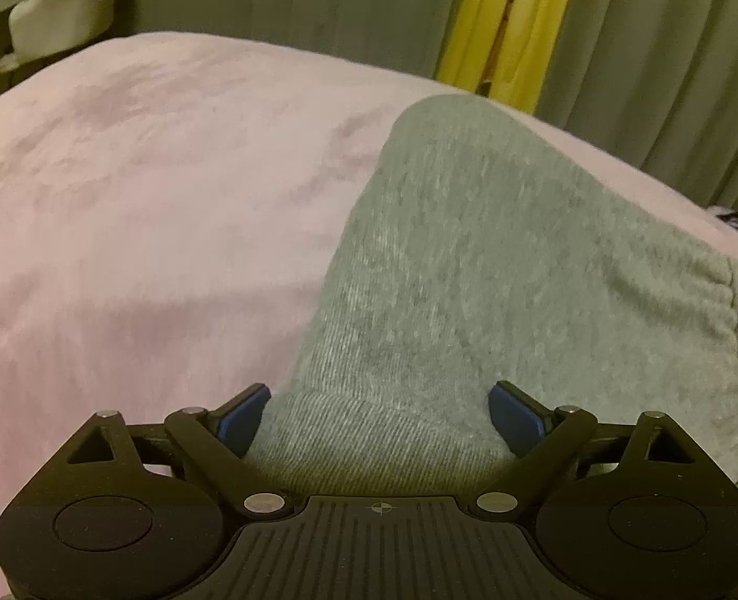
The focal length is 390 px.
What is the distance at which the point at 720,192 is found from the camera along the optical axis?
0.94m

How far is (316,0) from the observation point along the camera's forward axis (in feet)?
3.04

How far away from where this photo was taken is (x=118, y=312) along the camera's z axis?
7.17 inches

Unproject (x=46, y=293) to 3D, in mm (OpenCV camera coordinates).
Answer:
(-191, -3, 177)

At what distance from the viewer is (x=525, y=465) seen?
74mm

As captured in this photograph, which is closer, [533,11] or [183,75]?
[183,75]

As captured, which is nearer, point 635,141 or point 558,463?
point 558,463

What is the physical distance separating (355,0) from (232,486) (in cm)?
122.0

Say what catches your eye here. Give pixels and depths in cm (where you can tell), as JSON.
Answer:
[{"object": "yellow strip", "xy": [490, 24], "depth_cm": 86.6}, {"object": "pale chair", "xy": [63, 13]}, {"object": "pink blanket", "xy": [142, 182], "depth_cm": 22.9}]

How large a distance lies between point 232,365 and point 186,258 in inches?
2.76

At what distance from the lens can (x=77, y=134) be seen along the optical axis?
0.26 m

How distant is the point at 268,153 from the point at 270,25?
109.6 centimetres

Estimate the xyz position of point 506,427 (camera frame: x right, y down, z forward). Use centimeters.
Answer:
(4.6, 4.3, 12.4)

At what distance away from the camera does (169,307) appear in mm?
190

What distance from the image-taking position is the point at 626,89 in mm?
871

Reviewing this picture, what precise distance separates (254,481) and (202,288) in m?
0.15

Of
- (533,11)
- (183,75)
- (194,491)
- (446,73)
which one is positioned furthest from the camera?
(446,73)

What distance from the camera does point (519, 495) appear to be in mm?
65
